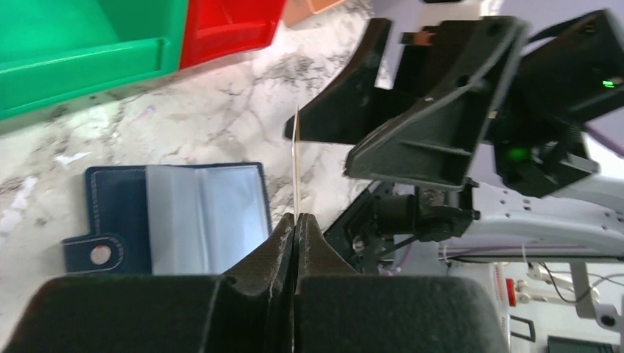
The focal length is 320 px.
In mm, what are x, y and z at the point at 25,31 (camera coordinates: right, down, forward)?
(-167, -86, 182)

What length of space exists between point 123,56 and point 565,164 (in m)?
0.331

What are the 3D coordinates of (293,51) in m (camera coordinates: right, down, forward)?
(-0.027, -0.163, 0.401)

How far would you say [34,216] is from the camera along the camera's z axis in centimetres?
17.7

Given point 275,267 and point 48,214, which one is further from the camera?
point 48,214

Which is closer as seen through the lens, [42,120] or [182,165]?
[42,120]

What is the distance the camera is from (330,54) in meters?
0.478

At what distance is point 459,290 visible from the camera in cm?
3.3

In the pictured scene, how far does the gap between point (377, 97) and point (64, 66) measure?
0.662ft

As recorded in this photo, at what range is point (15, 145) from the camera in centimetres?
17.3

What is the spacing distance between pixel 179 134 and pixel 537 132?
0.287 m

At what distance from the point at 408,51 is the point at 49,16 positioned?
0.239 meters

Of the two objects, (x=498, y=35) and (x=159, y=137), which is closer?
(x=498, y=35)

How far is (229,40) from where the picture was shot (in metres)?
0.260

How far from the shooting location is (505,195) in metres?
0.420

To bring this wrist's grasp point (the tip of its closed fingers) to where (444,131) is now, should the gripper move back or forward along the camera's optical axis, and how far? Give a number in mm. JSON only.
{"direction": "forward", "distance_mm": 44}

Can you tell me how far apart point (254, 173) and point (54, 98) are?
170mm

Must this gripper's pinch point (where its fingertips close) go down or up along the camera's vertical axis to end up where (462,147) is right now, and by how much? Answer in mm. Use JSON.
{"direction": "up", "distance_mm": 39}

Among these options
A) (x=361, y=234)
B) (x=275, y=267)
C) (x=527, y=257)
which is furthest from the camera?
(x=527, y=257)

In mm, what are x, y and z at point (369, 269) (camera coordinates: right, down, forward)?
(82, 135, 480)

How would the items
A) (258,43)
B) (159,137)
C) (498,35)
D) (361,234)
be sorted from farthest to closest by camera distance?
(361,234) → (258,43) → (159,137) → (498,35)

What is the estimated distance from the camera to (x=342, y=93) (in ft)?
0.776

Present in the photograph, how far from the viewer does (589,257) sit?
2.044ft

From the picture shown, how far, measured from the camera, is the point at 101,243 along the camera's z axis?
0.184m

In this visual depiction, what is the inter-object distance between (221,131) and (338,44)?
0.975ft

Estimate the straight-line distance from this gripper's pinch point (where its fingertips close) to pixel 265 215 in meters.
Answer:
0.171

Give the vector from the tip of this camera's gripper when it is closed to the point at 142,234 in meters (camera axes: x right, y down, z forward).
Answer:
(-0.107, 0.017, 0.060)
